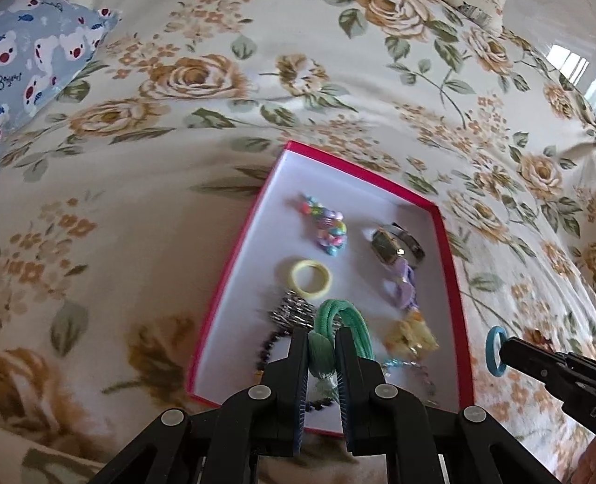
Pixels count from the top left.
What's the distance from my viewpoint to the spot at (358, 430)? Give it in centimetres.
6.2 cm
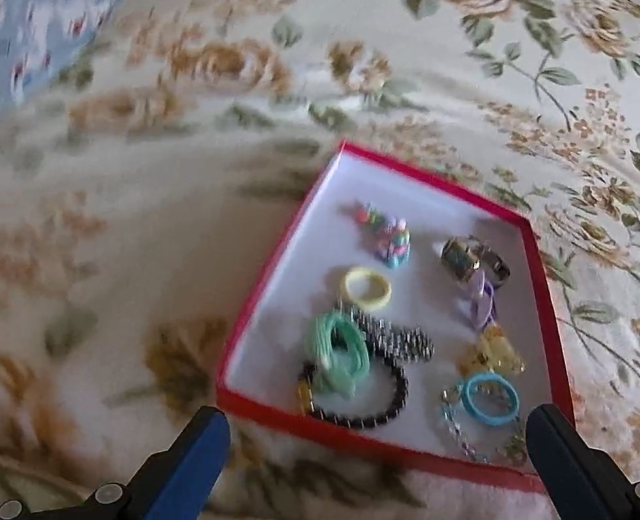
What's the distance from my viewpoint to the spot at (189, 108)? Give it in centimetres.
49.5 cm
